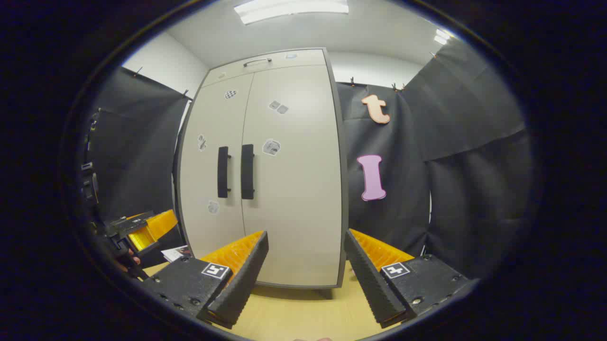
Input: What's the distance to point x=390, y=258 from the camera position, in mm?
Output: approx. 81 mm
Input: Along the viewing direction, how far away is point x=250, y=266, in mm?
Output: approx. 86 mm
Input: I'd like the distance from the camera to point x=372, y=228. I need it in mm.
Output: approx. 856 mm
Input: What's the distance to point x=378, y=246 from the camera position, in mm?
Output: approx. 102 mm
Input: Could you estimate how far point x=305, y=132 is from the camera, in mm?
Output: approx. 372 mm
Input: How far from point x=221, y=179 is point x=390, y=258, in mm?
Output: approx. 392 mm
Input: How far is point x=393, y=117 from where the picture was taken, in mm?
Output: approx. 884 mm
